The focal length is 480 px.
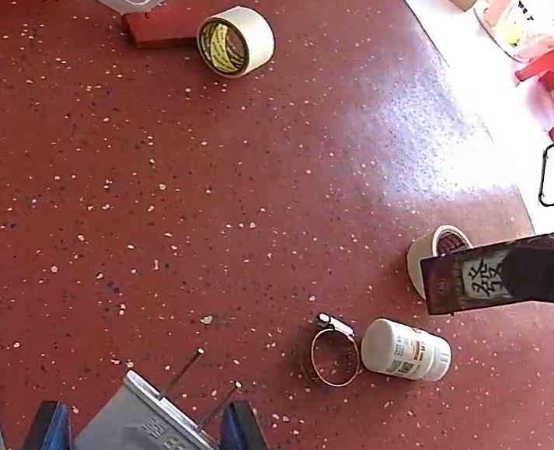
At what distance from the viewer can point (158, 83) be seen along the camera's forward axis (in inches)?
12.52

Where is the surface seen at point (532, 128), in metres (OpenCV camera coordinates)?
(1.177, -0.458, 1.911)

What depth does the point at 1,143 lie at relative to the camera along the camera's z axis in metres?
0.248

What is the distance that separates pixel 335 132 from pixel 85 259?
0.220m

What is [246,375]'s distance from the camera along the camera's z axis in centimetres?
25.8

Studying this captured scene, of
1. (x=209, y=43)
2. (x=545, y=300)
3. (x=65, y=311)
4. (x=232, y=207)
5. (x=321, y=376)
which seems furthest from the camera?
(x=209, y=43)

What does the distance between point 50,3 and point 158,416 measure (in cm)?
33.5

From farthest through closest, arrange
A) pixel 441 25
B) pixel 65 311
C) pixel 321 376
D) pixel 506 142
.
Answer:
1. pixel 441 25
2. pixel 506 142
3. pixel 321 376
4. pixel 65 311

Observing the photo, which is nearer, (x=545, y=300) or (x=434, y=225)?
(x=545, y=300)

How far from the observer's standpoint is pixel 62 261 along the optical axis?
9.28 inches

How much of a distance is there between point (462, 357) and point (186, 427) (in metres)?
0.301

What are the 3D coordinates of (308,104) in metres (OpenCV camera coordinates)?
(0.029, -0.096, 0.375)

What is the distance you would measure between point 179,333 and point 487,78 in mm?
2031

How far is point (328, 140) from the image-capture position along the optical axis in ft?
1.201

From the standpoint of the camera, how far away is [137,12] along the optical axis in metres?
0.328

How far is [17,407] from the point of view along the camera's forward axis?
7.67 inches

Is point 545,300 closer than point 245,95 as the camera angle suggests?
Yes

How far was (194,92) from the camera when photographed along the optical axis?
328 mm

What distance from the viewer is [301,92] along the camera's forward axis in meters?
0.378

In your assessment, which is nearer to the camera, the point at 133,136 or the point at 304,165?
the point at 133,136

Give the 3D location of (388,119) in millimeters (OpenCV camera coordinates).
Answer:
(104, -95, 417)

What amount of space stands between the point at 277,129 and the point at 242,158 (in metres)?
0.045

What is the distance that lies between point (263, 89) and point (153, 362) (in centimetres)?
22.2
